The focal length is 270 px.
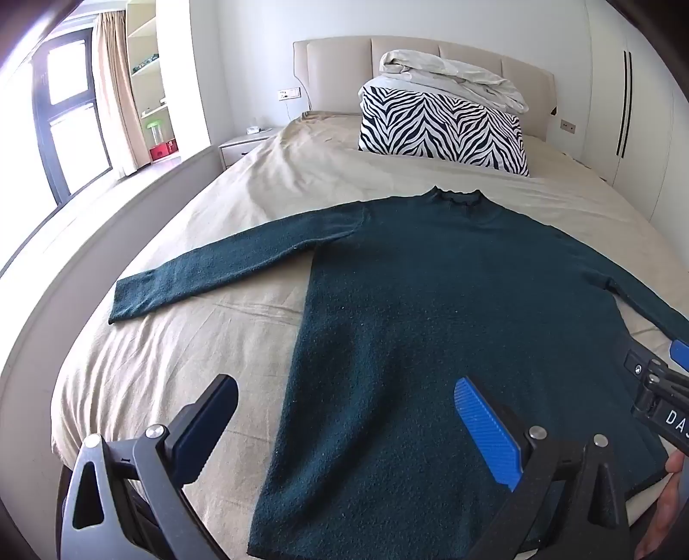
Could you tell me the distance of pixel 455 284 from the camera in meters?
0.290

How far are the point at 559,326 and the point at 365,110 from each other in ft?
2.790

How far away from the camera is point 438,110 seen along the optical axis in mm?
673

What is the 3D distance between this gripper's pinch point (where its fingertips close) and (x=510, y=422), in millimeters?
84

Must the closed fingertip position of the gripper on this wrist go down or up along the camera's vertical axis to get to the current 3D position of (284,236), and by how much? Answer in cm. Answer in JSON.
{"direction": "up", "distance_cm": 12.3}

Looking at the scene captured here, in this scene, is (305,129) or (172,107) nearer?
(305,129)

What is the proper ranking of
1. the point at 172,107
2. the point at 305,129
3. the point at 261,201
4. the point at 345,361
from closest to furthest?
1. the point at 345,361
2. the point at 261,201
3. the point at 305,129
4. the point at 172,107

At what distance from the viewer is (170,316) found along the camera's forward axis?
270 millimetres

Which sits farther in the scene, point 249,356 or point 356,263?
point 356,263

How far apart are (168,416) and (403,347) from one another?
0.230m

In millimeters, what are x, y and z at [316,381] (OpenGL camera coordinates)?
(-24, -69, -213)

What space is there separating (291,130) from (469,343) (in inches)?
48.14

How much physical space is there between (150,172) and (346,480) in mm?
1886

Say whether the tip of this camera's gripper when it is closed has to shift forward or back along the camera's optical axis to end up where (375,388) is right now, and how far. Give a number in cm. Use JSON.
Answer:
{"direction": "forward", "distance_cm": 7.6}

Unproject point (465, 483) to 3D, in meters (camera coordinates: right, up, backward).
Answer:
(0.089, -0.137, -0.145)

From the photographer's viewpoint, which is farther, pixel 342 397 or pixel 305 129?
pixel 305 129

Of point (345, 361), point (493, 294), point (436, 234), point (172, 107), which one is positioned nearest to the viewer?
point (345, 361)

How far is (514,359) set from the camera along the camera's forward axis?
21.5cm

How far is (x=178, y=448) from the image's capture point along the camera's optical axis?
0.058 metres

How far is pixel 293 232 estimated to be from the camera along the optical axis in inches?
14.69

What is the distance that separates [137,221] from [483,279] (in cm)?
135.4

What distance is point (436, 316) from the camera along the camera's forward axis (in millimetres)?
259

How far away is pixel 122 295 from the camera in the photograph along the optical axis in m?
0.302

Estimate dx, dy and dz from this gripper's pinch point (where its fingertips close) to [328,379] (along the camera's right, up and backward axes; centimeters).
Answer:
(-1.4, -3.4, -8.6)

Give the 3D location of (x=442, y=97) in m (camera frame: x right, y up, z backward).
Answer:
(0.328, 0.678, -0.664)

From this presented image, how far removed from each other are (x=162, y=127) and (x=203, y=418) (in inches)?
90.95

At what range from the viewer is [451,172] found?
576 mm
